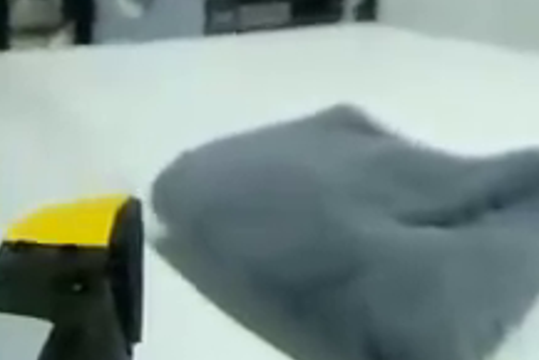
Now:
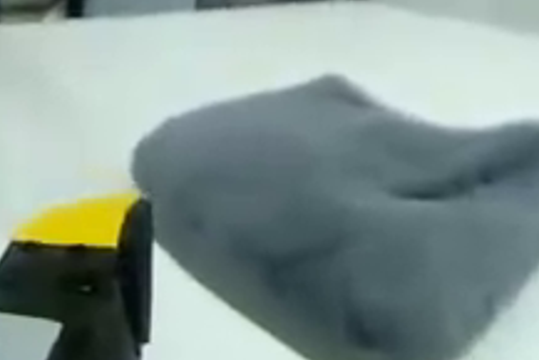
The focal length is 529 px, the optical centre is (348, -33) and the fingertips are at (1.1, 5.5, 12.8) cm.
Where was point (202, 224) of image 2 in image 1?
[221, 256]
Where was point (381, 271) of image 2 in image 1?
[394, 298]
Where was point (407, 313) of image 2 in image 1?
[420, 337]
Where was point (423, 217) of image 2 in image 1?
[434, 245]
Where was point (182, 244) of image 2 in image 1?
[203, 275]
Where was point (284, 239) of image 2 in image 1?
[300, 269]
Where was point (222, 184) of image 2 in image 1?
[237, 216]
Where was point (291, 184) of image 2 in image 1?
[304, 214]
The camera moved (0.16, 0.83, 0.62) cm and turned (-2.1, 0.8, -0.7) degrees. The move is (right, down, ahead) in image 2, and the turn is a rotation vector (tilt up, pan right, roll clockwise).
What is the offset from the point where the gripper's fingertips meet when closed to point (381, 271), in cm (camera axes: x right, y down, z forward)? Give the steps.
Match in image 1: (394, 298)
Lens distortion: too large to triangulate
Depth ≈ 17.4 cm
Right of the camera ≈ 1.2 cm
Down from the camera ≈ 11.4 cm
Offset = (right, down, depth) − fingertips = (1.2, 11.4, 17.4) − (1.1, 5.5, 12.8) = (0.1, 5.9, 4.6) cm
Between the fingers? no
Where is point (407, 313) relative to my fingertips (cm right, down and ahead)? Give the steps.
Match in image 1: (420, 337)
Lens distortion: too large to triangulate
Depth ≈ 15.8 cm
Right of the camera ≈ 2.1 cm
Down from the camera ≈ 12.3 cm
Offset = (right, down, depth) − fingertips = (2.1, 12.3, 15.8) − (1.1, 5.5, 12.8) = (1.0, 6.8, 3.0) cm
Between the fingers? no
